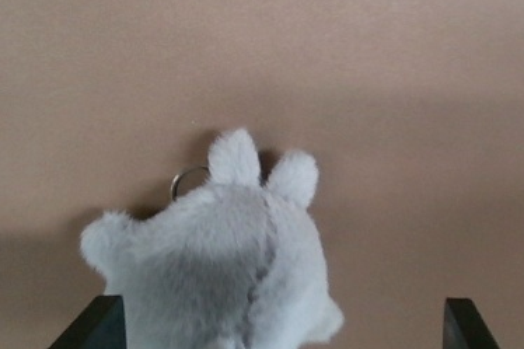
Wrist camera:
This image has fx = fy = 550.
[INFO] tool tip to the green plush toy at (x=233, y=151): No green plush toy in view.
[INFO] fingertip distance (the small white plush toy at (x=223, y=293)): 0.041 m.
